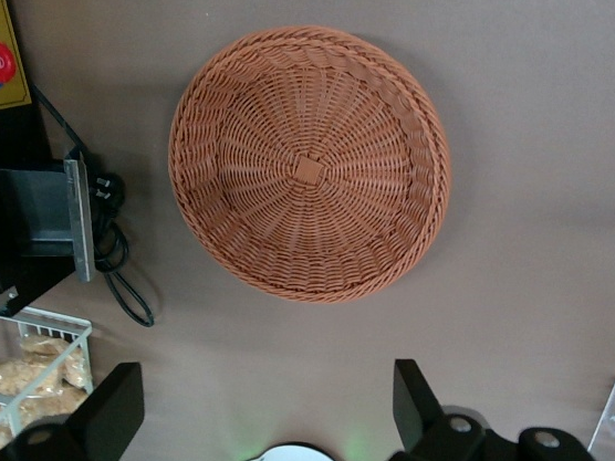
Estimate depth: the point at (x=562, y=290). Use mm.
489 mm
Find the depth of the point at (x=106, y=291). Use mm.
639 mm
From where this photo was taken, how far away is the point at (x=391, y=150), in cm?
44.8 cm
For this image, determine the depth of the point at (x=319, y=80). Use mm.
434 mm
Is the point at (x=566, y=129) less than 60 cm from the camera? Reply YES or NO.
YES
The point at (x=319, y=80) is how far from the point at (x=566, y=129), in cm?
25.4 cm
